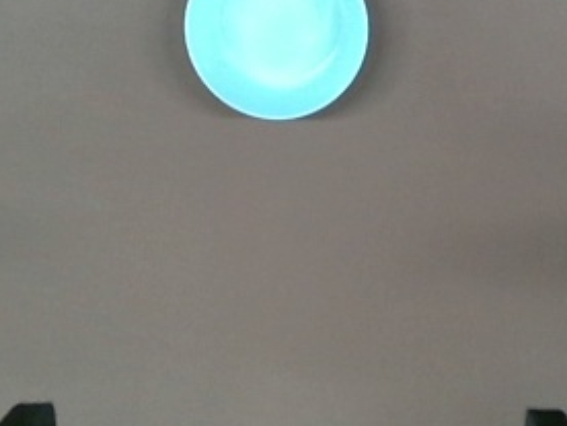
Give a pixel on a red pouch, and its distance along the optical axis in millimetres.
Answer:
Not in view
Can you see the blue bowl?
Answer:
Yes
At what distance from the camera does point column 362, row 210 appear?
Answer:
Around 592 millimeters
